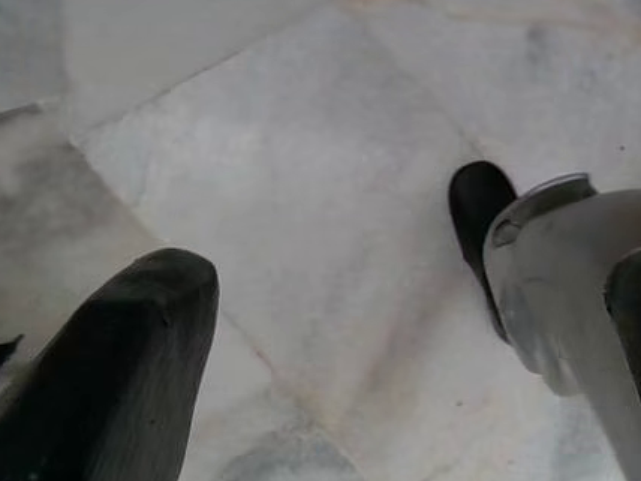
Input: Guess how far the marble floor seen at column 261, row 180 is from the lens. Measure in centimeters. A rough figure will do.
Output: 64 cm
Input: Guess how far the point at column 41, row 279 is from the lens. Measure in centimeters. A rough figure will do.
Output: 70 cm
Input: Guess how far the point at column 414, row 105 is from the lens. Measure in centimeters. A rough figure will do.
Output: 61 cm
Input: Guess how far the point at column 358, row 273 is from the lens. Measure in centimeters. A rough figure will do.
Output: 63 cm
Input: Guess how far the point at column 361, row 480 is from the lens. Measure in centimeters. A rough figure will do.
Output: 65 cm
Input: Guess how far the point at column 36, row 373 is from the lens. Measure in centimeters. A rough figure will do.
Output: 7 cm
